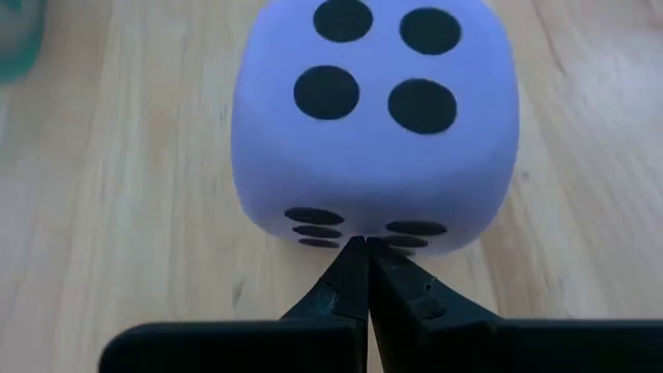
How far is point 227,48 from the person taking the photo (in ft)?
0.640

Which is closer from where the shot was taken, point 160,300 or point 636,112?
point 160,300

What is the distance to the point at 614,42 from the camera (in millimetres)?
195

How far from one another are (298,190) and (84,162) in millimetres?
147

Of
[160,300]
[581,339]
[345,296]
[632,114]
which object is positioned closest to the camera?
[581,339]

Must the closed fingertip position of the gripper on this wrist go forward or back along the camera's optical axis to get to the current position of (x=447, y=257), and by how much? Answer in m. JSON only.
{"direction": "forward", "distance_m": 0.041}

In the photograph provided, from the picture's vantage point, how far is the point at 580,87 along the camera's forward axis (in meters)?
0.184

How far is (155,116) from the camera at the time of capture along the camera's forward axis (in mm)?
179

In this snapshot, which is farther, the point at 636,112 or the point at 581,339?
the point at 636,112

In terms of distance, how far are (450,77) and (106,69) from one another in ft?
0.640

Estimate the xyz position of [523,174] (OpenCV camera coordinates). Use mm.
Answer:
(94, -8, 166)

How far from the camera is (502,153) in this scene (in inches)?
3.34

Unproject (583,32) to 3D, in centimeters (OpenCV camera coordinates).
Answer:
(14.9, -9.4, 19.8)

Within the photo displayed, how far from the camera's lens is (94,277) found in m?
0.149

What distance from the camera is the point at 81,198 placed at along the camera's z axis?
0.533 feet

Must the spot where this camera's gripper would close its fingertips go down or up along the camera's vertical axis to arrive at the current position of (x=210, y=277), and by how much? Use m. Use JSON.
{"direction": "down", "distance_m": 0.020}

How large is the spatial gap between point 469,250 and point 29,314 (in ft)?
0.641

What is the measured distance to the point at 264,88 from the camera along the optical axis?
8.5 centimetres

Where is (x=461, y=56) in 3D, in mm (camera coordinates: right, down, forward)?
(33, -35, 87)

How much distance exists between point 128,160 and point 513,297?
0.194 meters

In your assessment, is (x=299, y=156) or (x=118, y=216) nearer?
(x=299, y=156)

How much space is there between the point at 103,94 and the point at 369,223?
6.92 inches

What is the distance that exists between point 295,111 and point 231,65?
0.421 feet

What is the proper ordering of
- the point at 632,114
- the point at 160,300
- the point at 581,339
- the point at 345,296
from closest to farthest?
the point at 581,339 < the point at 345,296 < the point at 160,300 < the point at 632,114

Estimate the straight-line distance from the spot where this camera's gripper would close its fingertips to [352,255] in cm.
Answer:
2.0

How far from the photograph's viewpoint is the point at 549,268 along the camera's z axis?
5.87 inches

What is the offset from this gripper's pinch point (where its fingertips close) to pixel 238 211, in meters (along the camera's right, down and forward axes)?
(-0.055, -0.009, 0.050)
